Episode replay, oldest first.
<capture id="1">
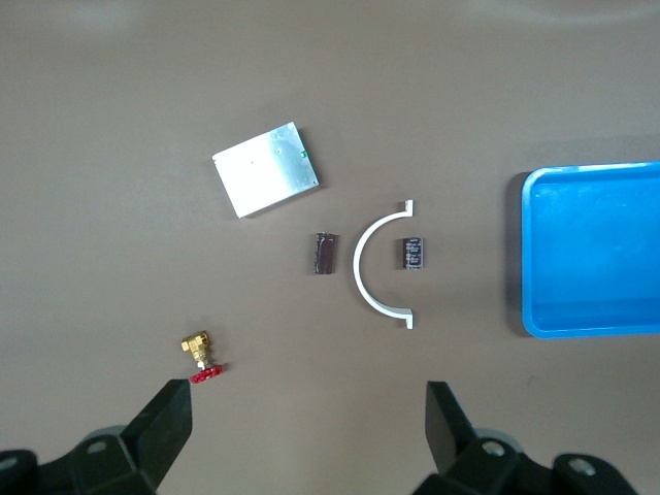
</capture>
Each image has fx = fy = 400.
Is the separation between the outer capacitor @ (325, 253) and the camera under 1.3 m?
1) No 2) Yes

2) Yes

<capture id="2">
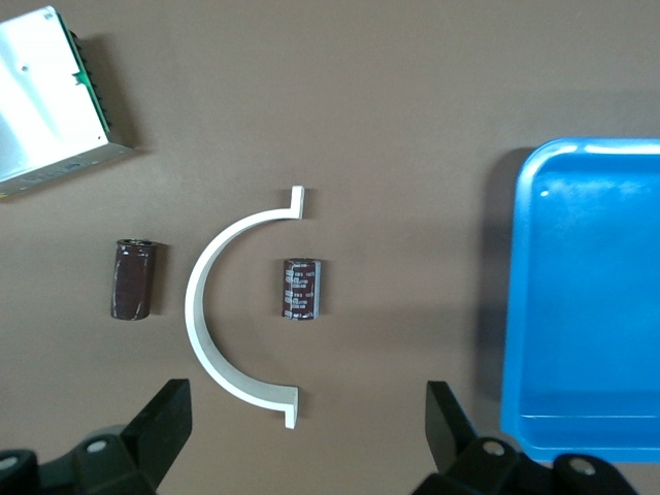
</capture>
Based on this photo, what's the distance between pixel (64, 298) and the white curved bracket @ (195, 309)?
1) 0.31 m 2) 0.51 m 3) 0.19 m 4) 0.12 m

4) 0.12 m

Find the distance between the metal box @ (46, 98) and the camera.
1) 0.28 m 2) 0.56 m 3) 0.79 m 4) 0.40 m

1) 0.28 m

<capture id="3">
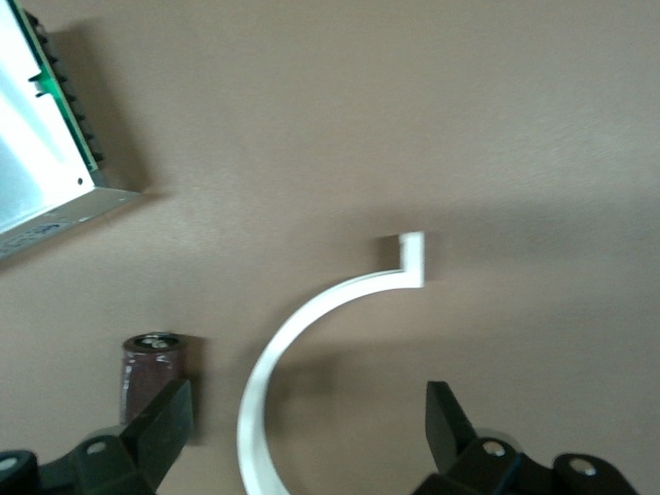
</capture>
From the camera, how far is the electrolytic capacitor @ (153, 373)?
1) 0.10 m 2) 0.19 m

2) 0.19 m

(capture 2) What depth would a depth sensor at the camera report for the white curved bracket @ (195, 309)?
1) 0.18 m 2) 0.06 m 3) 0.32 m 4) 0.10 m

3) 0.32 m

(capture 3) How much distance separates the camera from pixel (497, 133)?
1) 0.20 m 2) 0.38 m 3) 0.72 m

1) 0.20 m

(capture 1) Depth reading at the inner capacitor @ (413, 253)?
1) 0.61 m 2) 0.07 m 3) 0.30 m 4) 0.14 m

1) 0.61 m

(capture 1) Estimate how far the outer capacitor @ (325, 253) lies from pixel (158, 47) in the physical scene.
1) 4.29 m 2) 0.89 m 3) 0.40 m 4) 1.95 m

3) 0.40 m

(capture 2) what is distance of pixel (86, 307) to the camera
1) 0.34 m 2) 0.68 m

1) 0.34 m

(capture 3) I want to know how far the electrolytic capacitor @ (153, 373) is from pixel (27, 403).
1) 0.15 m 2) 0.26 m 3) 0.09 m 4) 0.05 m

3) 0.09 m

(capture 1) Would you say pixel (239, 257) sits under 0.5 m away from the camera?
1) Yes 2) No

2) No

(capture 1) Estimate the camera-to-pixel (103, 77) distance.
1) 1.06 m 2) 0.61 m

2) 0.61 m

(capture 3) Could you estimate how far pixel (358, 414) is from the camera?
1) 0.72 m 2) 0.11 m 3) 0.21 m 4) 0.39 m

3) 0.21 m

